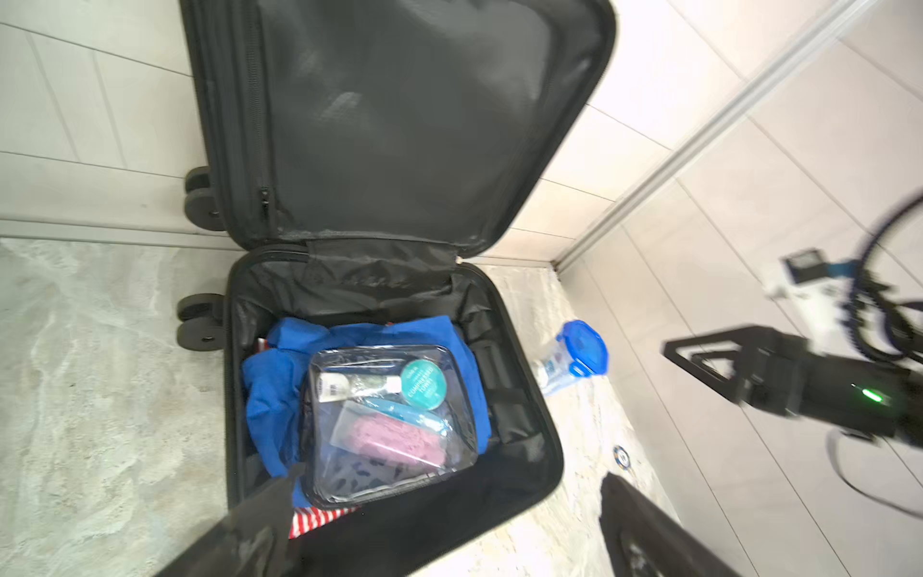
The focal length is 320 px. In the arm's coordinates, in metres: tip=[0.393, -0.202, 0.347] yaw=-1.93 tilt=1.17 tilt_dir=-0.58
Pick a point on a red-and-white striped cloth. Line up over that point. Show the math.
Red-and-white striped cloth: pixel (309, 518)
Where the gripper would land: (292, 548)
Gap right in the image ≈ 0.001 m
Gap up in the image ≈ 0.020 m
Image right, in the arm's axes = (cos(yaw), sin(yaw)) = (cos(-1.93), sin(-1.93)) = (-0.352, -0.936)
Image up, in the arm's axes = (-sin(yaw), cos(yaw)) = (0.936, -0.352)
Move = gap right × image right + gap up × image up = 0.001 × (-0.352, -0.936) + 0.020 × (0.936, -0.352) = (0.018, -0.008) m
New position = tip + move = (0.393, -0.202) + (0.018, -0.008) = (0.411, -0.210) m
Length of the move = √(0.018² + (-0.008)²) = 0.01970 m
Already lined up (within 0.02 m)? 0.01970 < 0.02, so yes
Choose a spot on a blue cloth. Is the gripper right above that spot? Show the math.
Blue cloth: pixel (274, 369)
Where the gripper would land: (292, 548)
Gap right in the image ≈ -0.064 m
Gap up in the image ≈ 0.133 m
Image right, in the arm's axes = (cos(yaw), sin(yaw)) = (cos(-1.93), sin(-1.93)) = (-0.352, -0.936)
Image up, in the arm's axes = (-sin(yaw), cos(yaw)) = (0.936, -0.352)
Move = gap right × image right + gap up × image up = -0.064 × (-0.352, -0.936) + 0.133 × (0.936, -0.352) = (0.147, 0.013) m
New position = tip + move = (0.393, -0.202) + (0.147, 0.013) = (0.540, -0.189) m
Length of the move = √(0.147² + 0.013²) = 0.148 m
Lined up (within 0.02 m)? 0.148 ≥ 0.02, so no
